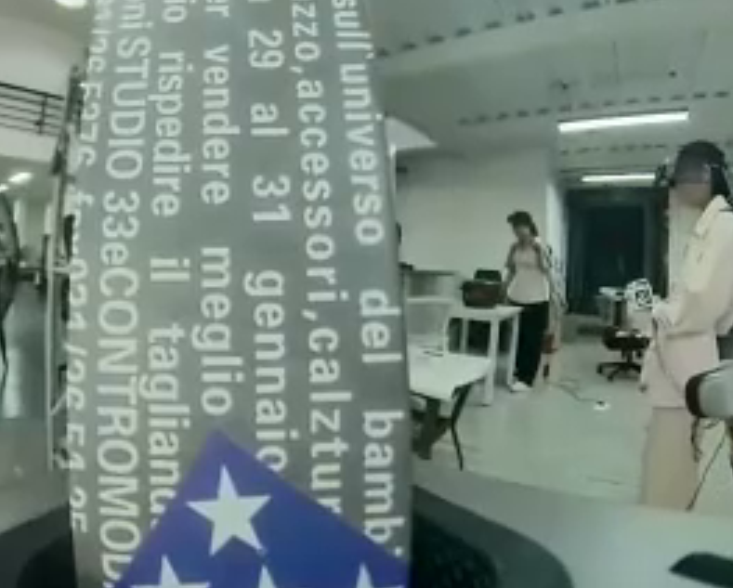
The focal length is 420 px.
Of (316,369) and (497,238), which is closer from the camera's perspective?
(316,369)

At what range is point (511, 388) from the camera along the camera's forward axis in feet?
14.234

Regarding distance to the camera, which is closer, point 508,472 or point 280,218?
point 280,218

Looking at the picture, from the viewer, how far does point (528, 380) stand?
4340mm

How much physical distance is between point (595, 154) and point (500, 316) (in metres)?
4.249

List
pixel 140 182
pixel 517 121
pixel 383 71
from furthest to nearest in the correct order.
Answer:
pixel 517 121, pixel 383 71, pixel 140 182

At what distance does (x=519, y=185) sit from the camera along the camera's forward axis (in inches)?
235.06

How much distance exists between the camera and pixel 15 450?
1.446 m

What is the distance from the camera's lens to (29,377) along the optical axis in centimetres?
195.0

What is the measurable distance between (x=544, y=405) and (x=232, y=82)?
4301 mm

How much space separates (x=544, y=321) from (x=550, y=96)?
230.9cm

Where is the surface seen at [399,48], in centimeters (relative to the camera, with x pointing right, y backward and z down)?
(36.6, -328.9, -205.0)

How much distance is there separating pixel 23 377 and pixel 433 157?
19.469 feet

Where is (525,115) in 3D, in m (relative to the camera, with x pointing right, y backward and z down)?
(1.965, -4.830, -2.049)

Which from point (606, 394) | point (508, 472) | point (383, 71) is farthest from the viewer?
point (606, 394)

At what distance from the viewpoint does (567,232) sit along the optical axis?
7066mm

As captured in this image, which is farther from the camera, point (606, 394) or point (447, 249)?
point (447, 249)

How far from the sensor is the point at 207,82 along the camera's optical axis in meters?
0.058

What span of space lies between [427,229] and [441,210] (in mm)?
368

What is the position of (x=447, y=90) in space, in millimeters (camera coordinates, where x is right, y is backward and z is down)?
(884, -4043, -2005)

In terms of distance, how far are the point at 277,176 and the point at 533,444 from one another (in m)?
3.401

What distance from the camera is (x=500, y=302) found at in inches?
180.51

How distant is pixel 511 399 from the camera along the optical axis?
403.7cm
